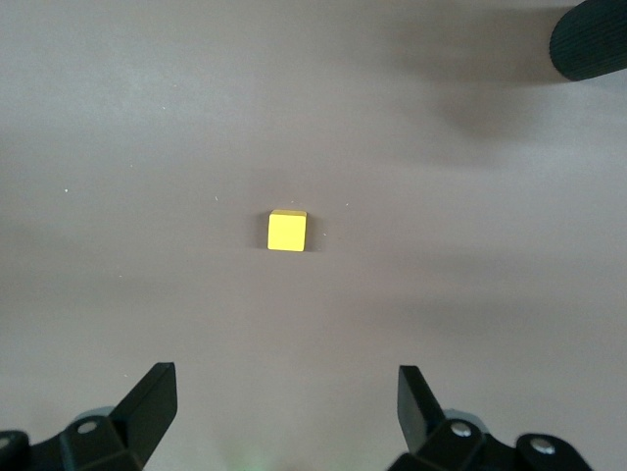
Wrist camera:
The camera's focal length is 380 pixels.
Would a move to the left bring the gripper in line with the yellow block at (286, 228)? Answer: Yes.
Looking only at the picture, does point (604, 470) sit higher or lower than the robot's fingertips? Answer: Point (604, 470) is lower in the picture.
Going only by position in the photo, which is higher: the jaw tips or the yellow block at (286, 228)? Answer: In the photo, the yellow block at (286, 228) appears higher than the jaw tips.
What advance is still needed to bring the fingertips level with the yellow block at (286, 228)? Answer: Something like 360 millimeters.
